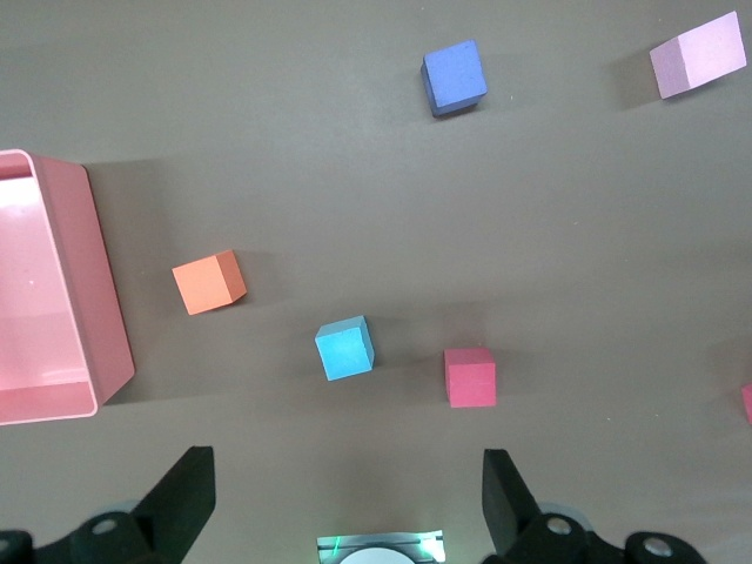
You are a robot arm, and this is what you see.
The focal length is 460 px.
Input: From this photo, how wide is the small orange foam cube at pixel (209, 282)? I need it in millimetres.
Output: Approximately 76 mm
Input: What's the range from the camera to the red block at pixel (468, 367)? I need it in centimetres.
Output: Approximately 57.4 cm
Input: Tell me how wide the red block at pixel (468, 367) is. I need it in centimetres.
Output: Approximately 6.2 cm
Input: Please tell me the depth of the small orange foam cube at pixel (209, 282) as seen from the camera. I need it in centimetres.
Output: Approximately 56.2 cm
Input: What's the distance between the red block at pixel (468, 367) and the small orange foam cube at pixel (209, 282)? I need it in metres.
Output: Approximately 0.339 m
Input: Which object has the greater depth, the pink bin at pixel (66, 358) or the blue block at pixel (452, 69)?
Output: The pink bin
